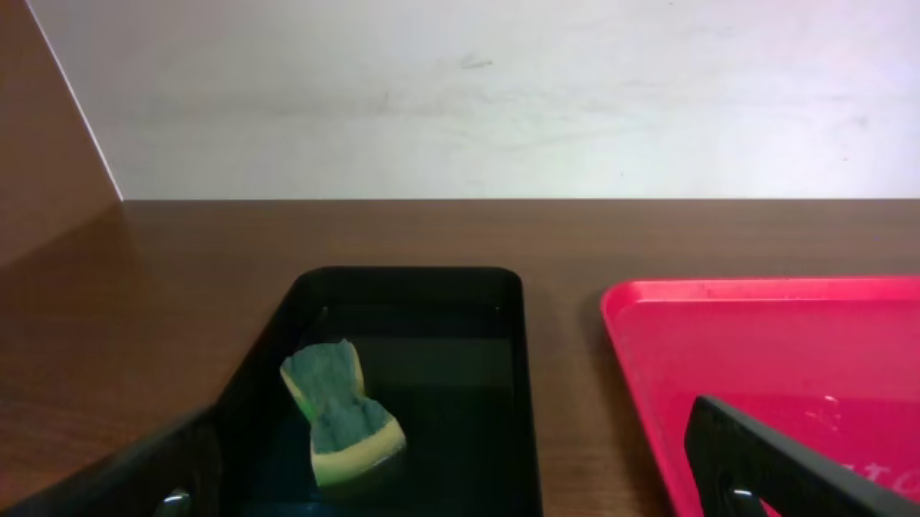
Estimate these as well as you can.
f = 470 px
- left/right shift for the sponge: left by 59 mm
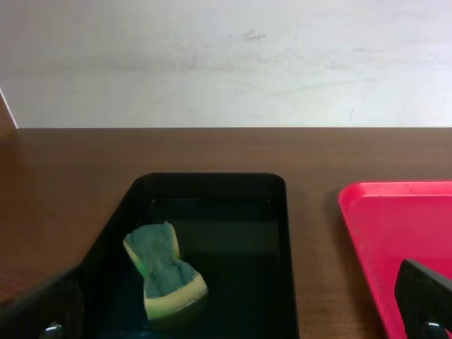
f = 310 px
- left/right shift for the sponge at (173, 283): left by 59 mm
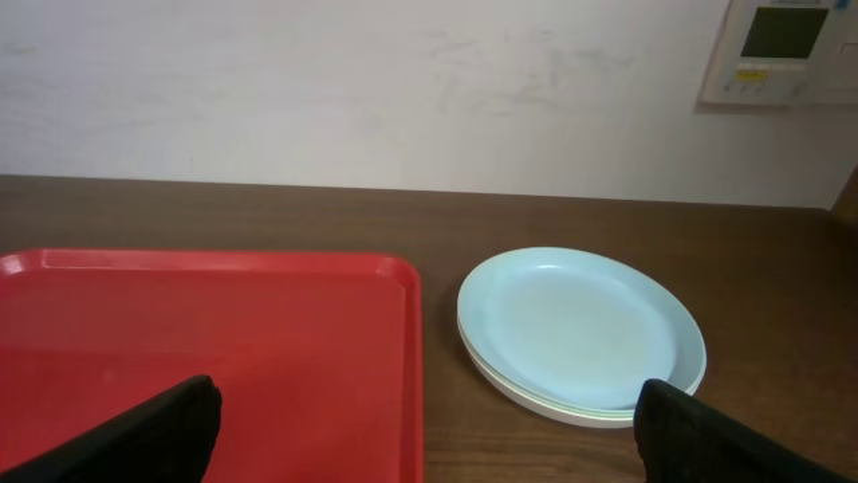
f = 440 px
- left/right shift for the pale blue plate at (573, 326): right by 122 mm
